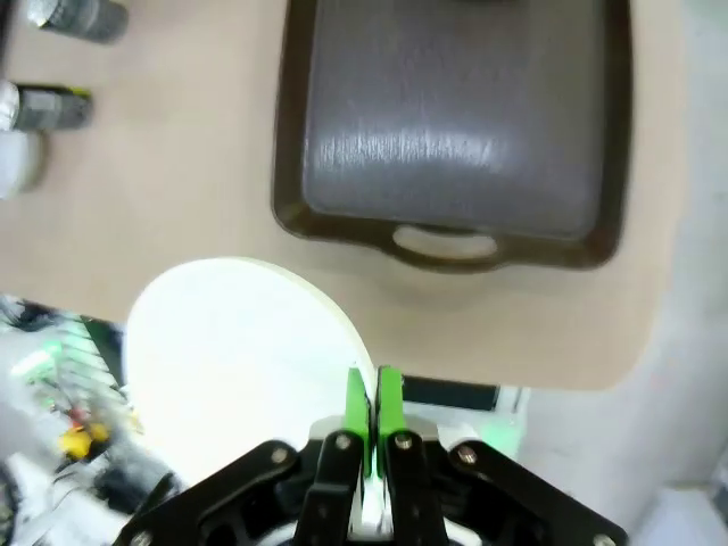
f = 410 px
<question>Which one is deeper in the image, point (x=155, y=109) or point (x=487, y=66)?</question>
<answer>Point (x=155, y=109).</answer>
<question>Which of point (x=601, y=232) and point (x=671, y=374) is the camera farther from?</question>
<answer>Point (x=671, y=374).</answer>
<question>For this image, determine the depth of point (x=634, y=332).</question>
<answer>About 13.0 inches.</answer>
<question>What's the depth to point (x=337, y=42)?</question>
<answer>About 12.1 inches.</answer>
<question>Estimate, in the real 3D scene, the distance from point (x=337, y=42) to point (x=487, y=66).</question>
<answer>About 5.0 inches.</answer>
<question>Roughly how far is point (x=493, y=209) from point (x=601, y=232) in the actual scene?</question>
<answer>About 3.7 inches.</answer>
